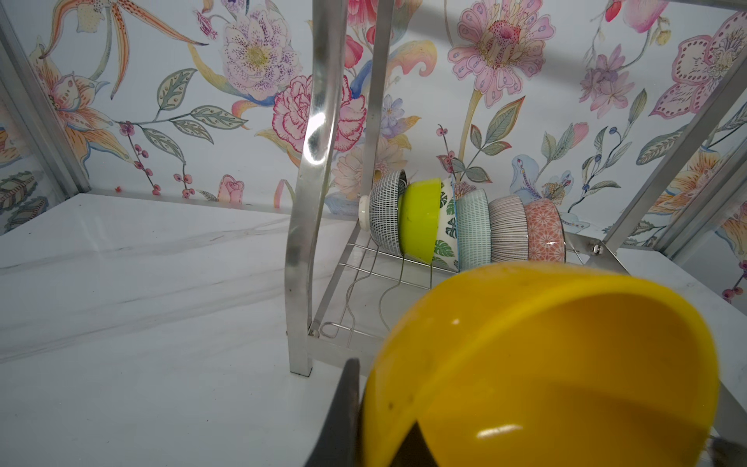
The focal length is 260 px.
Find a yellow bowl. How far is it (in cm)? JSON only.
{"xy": [418, 213], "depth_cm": 31.4}
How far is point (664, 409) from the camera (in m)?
0.08
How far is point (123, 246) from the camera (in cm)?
36.5
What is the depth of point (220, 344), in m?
0.28
